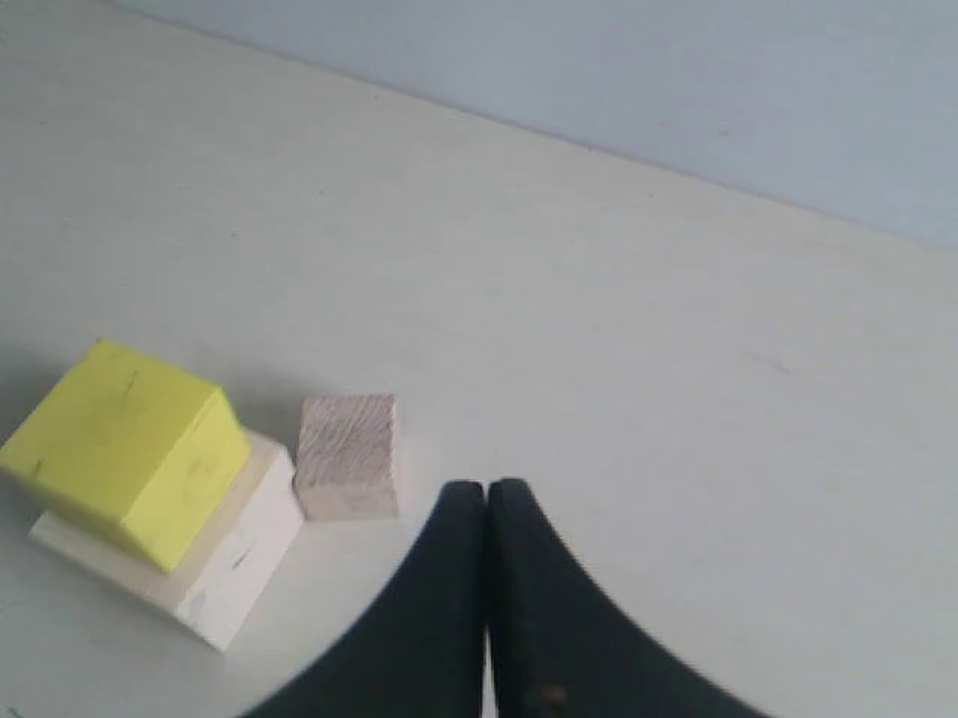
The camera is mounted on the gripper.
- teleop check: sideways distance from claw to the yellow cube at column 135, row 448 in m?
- 0.131 metres to the left
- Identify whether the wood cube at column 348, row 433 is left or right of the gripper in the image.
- Left
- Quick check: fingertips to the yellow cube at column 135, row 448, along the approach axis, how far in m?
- 0.152 metres
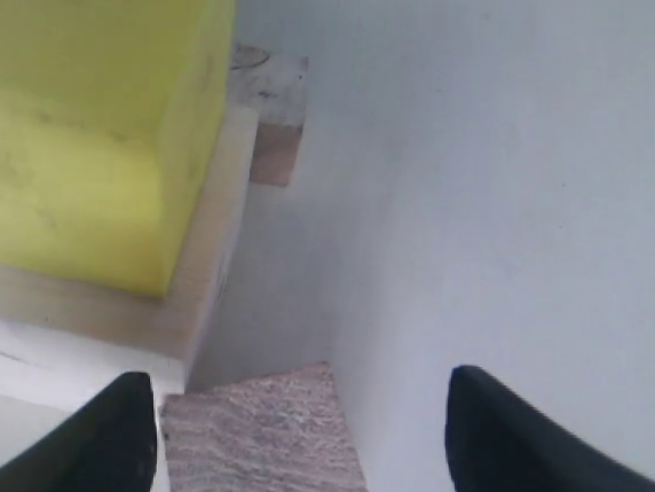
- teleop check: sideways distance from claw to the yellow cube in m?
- 0.033 metres to the left
